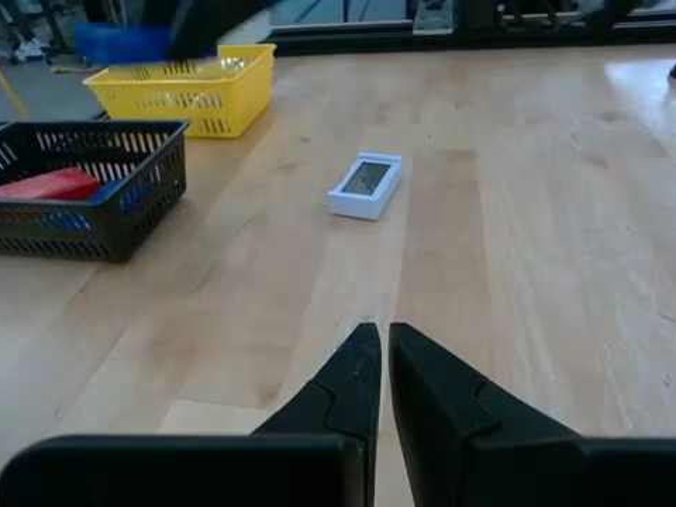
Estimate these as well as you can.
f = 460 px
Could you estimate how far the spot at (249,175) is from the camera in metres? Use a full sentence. The estimated depth of the spot at (249,175) from the camera is 0.37 metres.
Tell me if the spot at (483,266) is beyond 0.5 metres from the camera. Nope
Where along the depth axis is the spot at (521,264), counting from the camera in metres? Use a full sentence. In camera coordinates, the spot at (521,264) has a depth of 0.26 metres.
